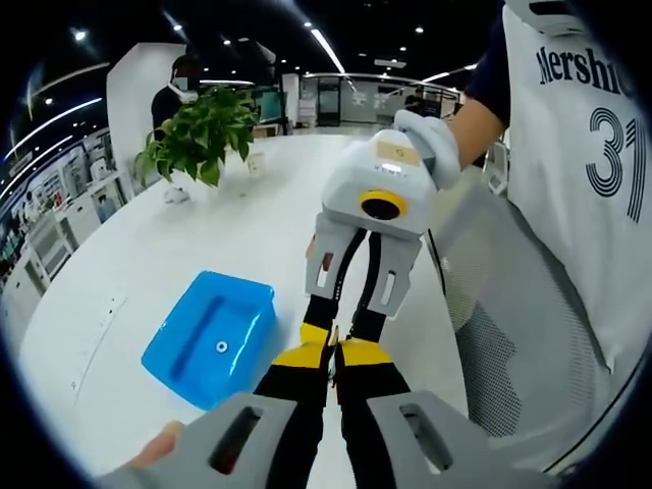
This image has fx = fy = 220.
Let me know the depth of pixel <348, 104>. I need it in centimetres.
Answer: 513.9 centimetres
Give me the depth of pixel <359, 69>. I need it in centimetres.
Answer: 444.1 centimetres
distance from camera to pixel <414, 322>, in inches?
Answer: 10.3 inches
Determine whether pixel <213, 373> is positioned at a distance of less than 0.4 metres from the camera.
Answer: Yes
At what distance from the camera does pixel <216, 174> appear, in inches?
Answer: 19.1 inches
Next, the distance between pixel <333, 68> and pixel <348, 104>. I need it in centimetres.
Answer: 121.0 centimetres
